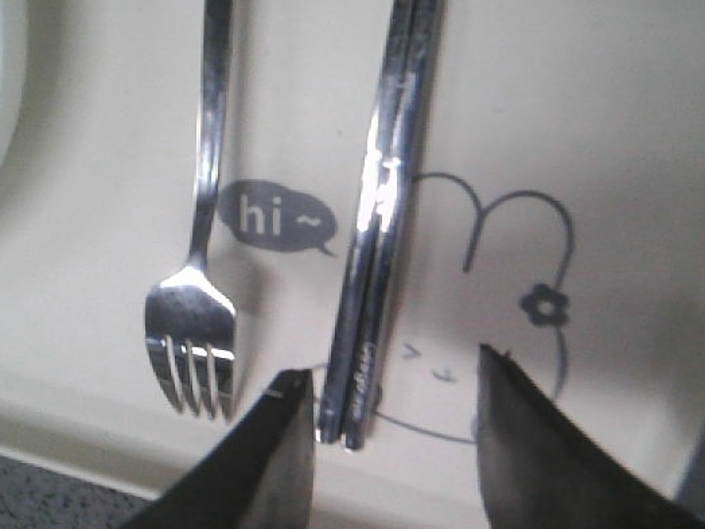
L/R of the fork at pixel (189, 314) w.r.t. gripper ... Left.
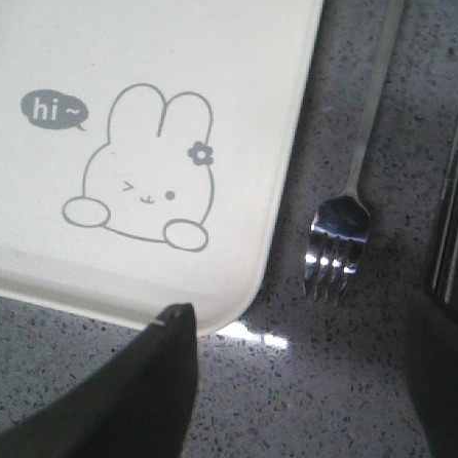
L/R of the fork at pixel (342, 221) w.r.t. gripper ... Right.
